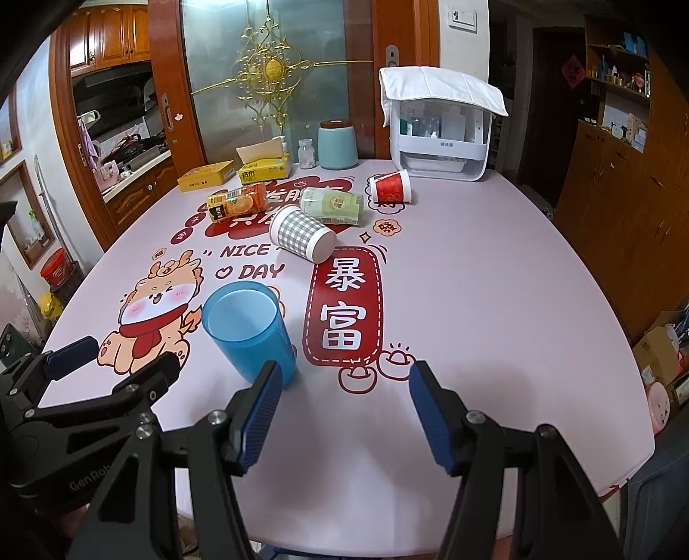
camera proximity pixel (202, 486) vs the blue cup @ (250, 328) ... pixel (202, 486)
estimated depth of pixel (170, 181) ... 151.4 cm
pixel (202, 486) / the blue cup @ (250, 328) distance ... 15.5 cm
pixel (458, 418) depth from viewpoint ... 7.6 cm
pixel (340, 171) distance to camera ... 67.6 cm
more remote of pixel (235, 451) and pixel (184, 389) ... pixel (184, 389)
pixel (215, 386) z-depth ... 25.9 cm
